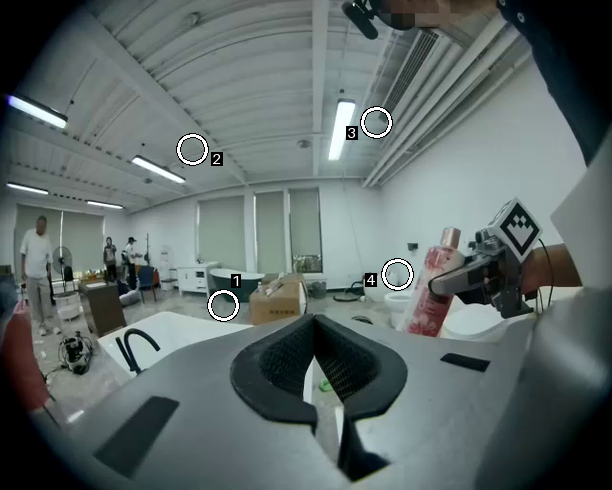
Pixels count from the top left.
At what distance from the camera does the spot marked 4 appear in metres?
Approximately 2.52 m

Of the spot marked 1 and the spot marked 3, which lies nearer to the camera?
The spot marked 3

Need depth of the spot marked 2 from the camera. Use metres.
Approximately 1.82 m

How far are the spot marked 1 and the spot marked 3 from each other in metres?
Approximately 4.21 m

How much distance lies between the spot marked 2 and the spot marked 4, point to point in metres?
Approximately 4.40 m

